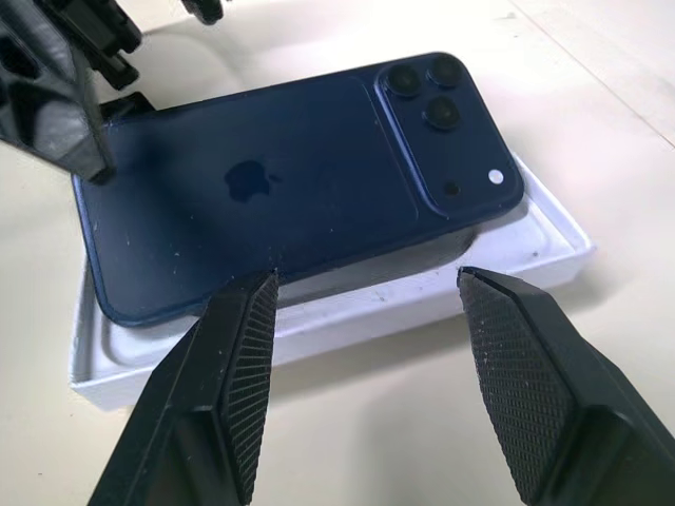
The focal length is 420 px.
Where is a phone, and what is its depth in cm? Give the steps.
Position in the image: (282, 157)
Edge pixels: (83, 235), (493, 122)
Span in pixels = √((493 − 83)² + (235 − 122)²) = 425 px
True span ≈ 16.0 cm
Distance from the camera = focal length × true span / span in pixels = 420 × 16.0 / 425 = 15.8 cm
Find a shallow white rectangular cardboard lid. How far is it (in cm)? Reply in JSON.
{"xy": [538, 245], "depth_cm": 16.4}
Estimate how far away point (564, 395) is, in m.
0.059
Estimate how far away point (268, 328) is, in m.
0.085
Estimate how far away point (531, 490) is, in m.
0.068
